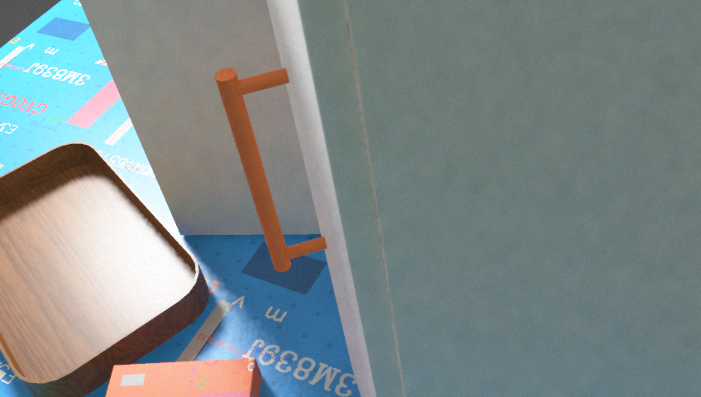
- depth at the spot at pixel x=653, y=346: 425mm
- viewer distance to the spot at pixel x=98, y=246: 772mm
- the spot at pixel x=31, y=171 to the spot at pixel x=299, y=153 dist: 347mm
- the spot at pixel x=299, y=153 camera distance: 670mm
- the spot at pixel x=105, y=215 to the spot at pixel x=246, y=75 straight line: 282mm
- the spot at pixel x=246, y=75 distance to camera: 613mm
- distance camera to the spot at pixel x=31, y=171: 835mm
